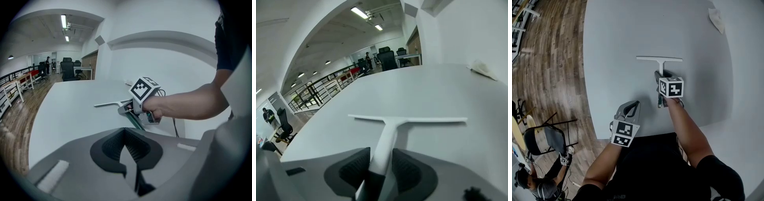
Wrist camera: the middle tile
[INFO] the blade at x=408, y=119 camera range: 0.13 m
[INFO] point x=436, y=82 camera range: 0.26 m
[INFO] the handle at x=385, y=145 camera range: 0.09 m
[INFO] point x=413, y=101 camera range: 0.19 m
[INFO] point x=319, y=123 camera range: 0.24 m
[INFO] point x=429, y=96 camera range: 0.19 m
